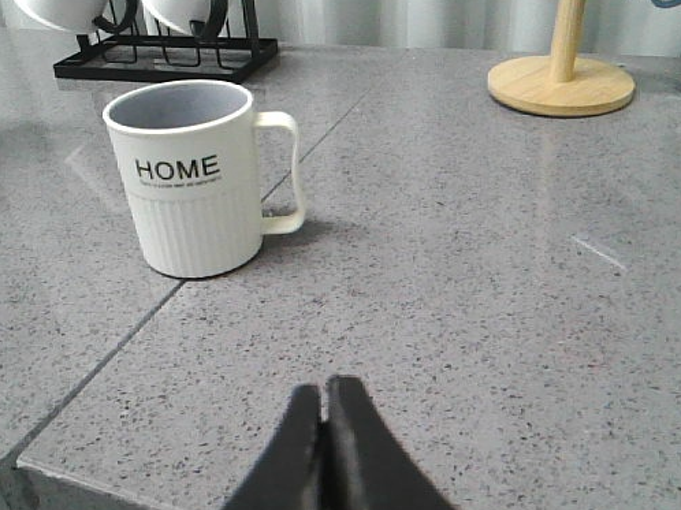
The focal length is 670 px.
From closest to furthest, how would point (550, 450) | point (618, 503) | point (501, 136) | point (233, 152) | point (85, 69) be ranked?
point (618, 503), point (550, 450), point (233, 152), point (501, 136), point (85, 69)

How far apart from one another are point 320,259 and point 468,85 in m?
0.329

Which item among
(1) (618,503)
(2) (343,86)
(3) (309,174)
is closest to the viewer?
(1) (618,503)

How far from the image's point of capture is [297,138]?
0.384 meters

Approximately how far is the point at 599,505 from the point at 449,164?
11.89 inches

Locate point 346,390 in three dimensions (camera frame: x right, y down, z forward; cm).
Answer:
(0.1, 2.2, 10.9)

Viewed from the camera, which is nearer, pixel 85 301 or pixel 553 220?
pixel 85 301

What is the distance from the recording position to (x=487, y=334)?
1.094 ft

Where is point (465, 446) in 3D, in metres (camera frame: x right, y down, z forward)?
(0.051, 0.078, 0.275)

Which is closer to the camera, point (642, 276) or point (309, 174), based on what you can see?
point (642, 276)

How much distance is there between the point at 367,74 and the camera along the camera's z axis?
27.57 inches

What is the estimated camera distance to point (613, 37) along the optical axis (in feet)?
2.271

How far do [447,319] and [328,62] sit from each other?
0.479m

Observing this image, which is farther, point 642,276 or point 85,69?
point 85,69

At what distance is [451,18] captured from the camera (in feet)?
2.510

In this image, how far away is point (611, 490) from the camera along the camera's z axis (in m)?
0.254

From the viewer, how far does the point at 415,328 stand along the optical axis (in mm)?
341

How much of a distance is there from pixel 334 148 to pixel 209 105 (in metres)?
0.163

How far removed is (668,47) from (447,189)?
0.365m

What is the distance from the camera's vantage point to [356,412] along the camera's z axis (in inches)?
3.94

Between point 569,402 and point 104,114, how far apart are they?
0.273 meters

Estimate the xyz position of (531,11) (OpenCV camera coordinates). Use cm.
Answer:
(20.3, -25.9, 72.0)

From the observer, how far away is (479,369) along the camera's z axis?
12.32 inches
